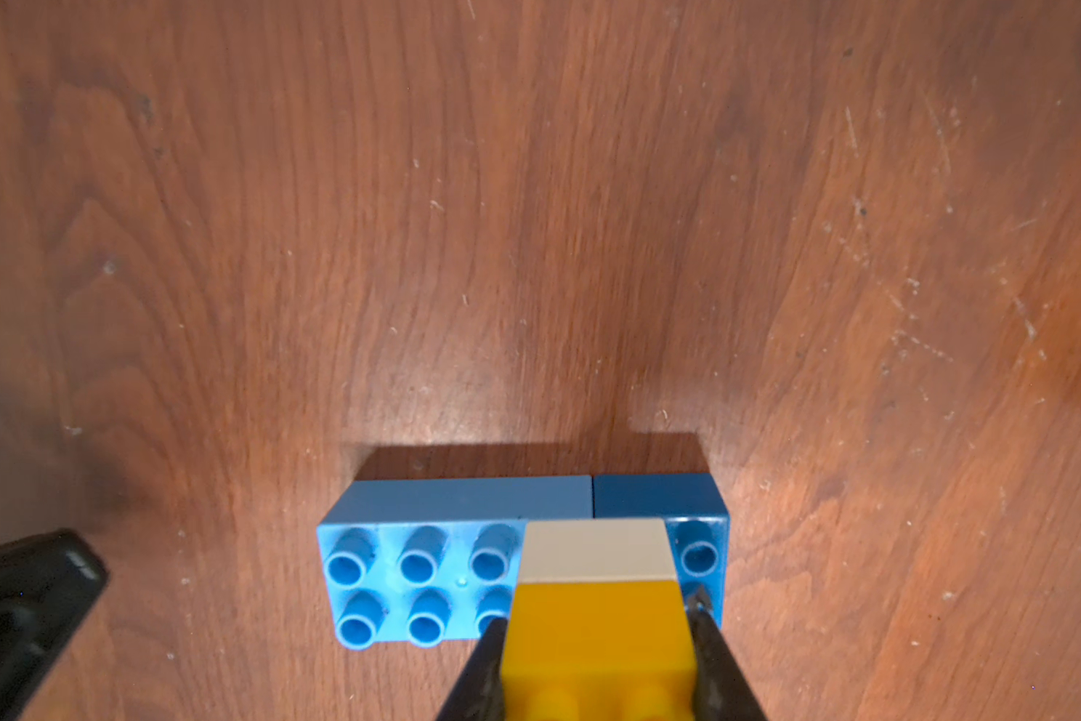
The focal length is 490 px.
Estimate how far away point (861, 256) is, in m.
0.111
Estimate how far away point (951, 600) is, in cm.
14.1
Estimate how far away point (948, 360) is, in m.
0.119
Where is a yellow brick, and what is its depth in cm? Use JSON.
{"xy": [593, 650], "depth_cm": 7.5}
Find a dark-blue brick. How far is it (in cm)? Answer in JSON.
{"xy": [655, 493], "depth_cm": 11.7}
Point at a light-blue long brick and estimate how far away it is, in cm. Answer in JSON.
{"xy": [415, 566], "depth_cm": 10.5}
